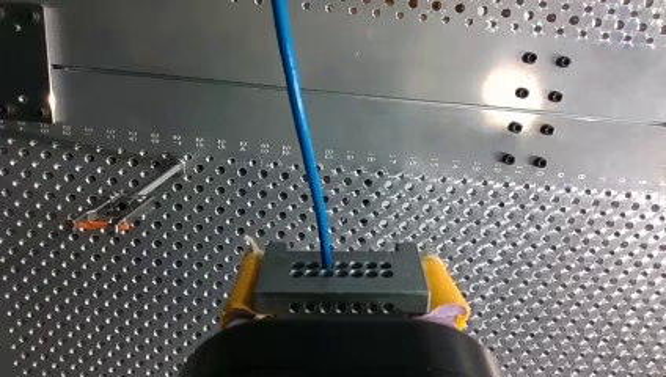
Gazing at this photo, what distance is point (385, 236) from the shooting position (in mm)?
467

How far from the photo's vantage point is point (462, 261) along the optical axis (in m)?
0.48

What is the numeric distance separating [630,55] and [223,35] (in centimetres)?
35.6

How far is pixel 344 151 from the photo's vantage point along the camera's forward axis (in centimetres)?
44.0

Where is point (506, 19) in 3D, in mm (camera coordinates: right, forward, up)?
(147, 406, 156)

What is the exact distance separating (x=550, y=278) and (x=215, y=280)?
33.9 centimetres

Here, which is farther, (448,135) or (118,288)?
(118,288)

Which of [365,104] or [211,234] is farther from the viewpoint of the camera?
[211,234]

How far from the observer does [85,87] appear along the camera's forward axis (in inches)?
16.58

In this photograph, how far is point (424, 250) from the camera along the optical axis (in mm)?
472

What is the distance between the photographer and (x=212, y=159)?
446 mm

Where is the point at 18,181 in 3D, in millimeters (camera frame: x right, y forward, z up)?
(-300, 449, 19)

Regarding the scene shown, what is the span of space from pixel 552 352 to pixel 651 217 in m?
0.17

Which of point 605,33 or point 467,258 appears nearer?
point 605,33

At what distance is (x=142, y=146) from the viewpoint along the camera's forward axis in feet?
1.44

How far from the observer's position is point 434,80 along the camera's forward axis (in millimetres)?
421

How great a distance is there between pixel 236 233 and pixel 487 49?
28.7 centimetres

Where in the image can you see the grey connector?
(341,278)
